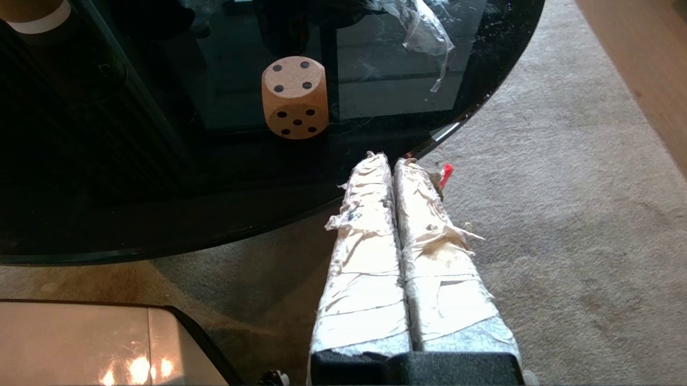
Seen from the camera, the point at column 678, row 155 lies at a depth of 32.9 inches.
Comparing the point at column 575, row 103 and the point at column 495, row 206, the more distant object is the point at column 575, row 103.
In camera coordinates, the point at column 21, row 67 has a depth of 14.7 inches.
